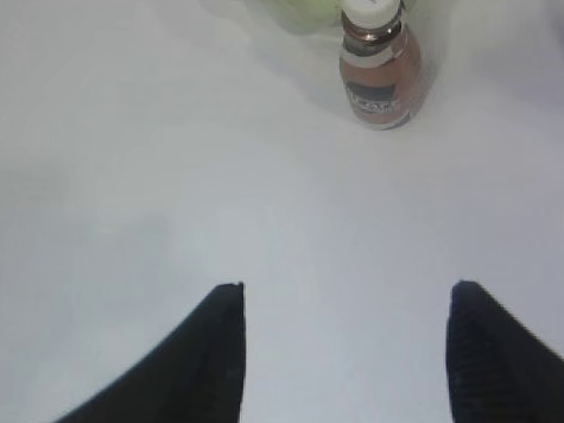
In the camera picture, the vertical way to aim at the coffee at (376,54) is up.
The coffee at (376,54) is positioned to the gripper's right.
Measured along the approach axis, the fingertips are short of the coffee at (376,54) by 10 inches.
